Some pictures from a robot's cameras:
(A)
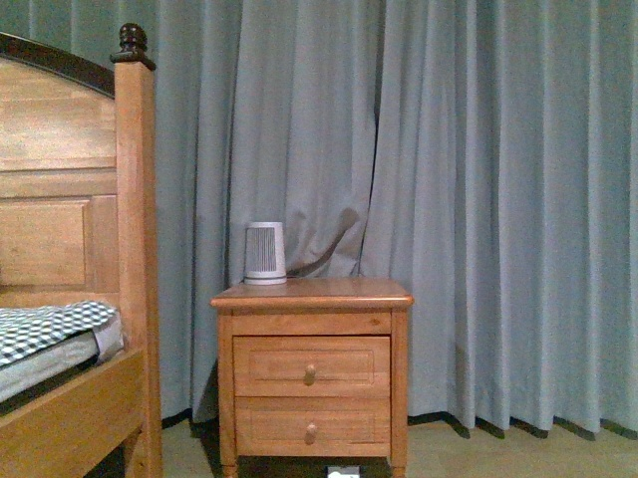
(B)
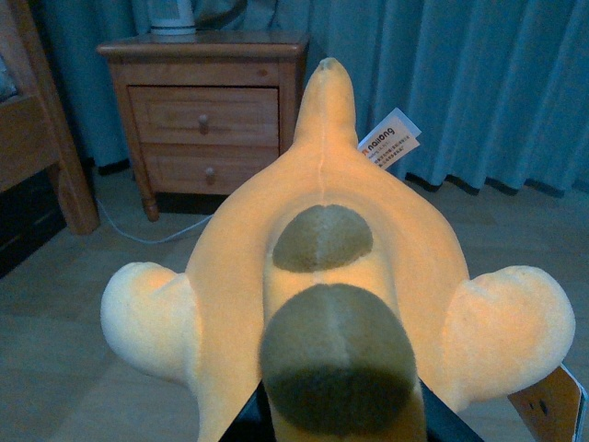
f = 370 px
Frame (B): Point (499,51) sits 1080 mm from the camera.
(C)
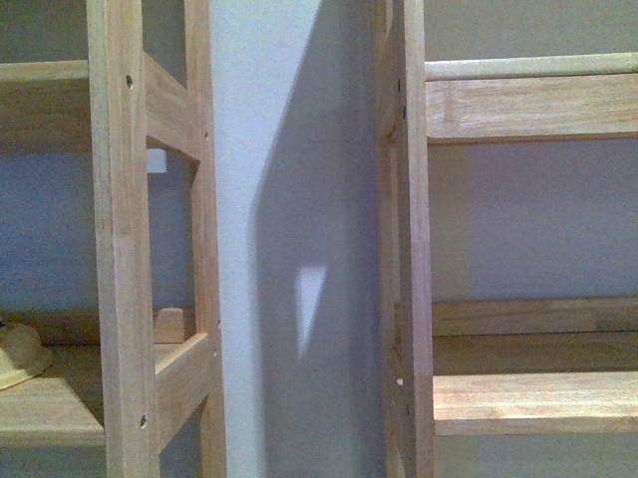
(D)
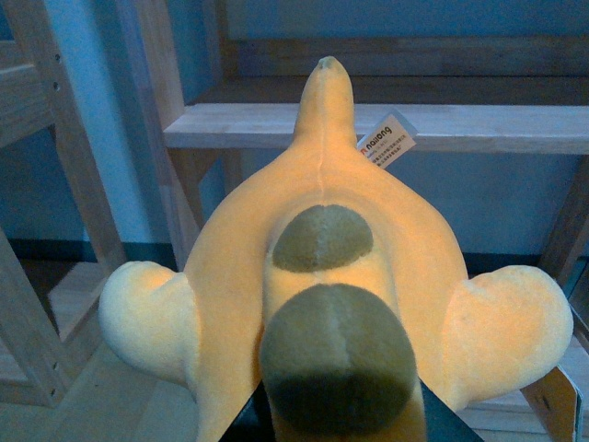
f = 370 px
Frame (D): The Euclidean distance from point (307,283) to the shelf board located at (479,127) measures 349 mm.
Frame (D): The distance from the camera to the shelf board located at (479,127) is 353 mm.
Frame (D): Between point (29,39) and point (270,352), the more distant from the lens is point (29,39).
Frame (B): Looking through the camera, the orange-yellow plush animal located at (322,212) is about 81 mm away.
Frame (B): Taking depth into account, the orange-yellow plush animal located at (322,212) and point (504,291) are 82 mm apart.
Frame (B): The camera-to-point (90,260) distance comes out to 974 mm.
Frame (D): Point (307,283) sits 70 mm from the camera.
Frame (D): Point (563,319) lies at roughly 121 mm from the camera.
